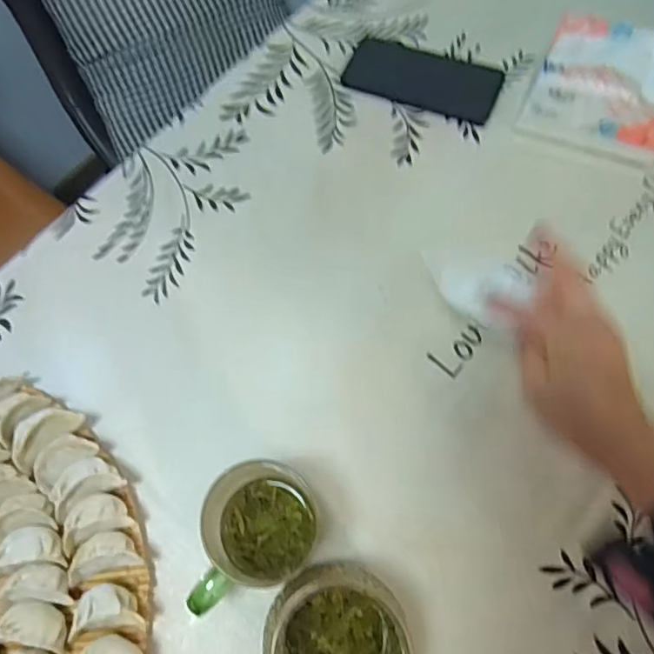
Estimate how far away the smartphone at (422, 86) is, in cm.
55.8
